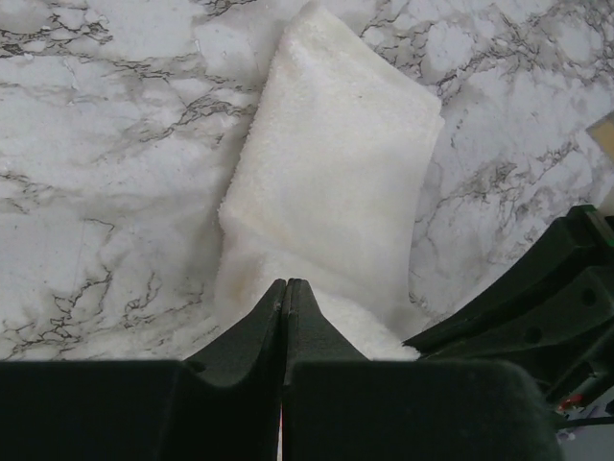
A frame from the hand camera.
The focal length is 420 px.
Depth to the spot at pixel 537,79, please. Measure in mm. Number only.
462
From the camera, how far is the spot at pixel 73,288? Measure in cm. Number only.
22.4
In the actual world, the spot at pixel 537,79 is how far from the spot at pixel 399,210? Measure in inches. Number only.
10.6
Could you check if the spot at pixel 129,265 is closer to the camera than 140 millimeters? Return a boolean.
false
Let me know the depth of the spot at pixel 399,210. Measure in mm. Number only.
337
